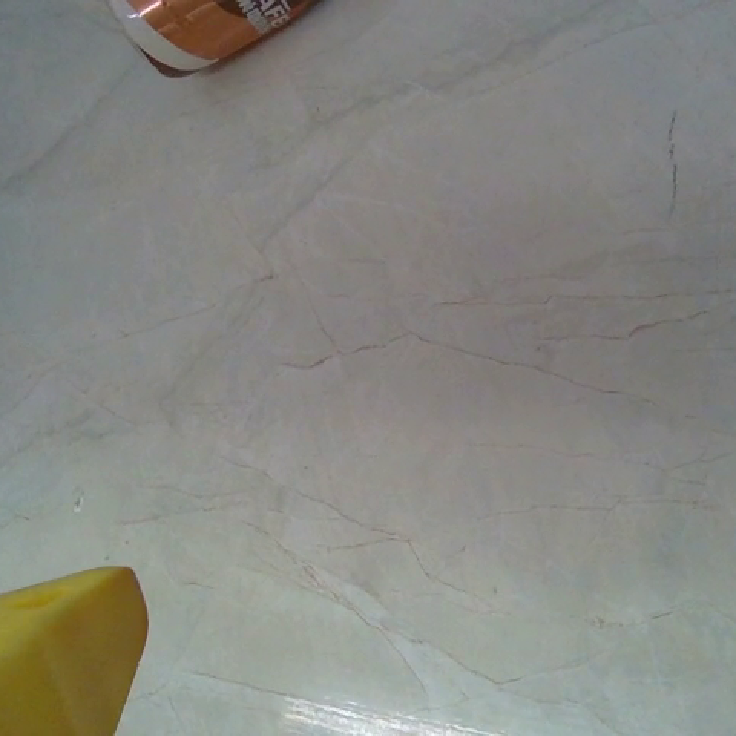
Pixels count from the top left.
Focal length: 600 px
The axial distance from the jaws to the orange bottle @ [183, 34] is 26.2 cm.
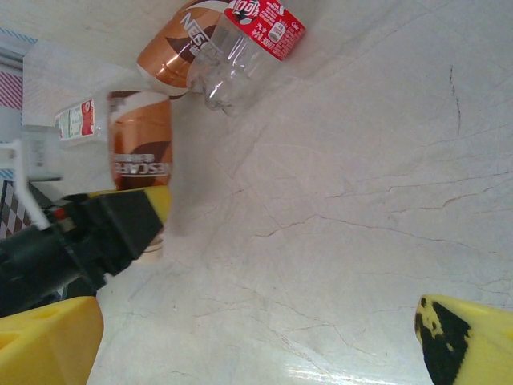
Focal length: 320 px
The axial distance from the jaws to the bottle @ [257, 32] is 19.6 cm.
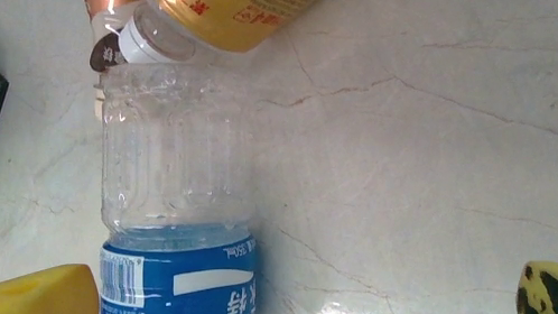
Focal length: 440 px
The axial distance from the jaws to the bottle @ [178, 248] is 5.9 cm.
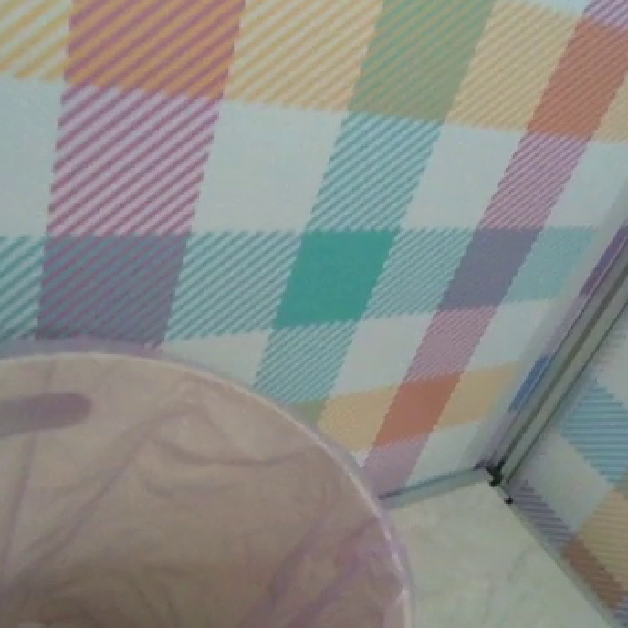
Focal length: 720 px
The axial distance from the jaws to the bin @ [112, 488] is 29.1 cm.
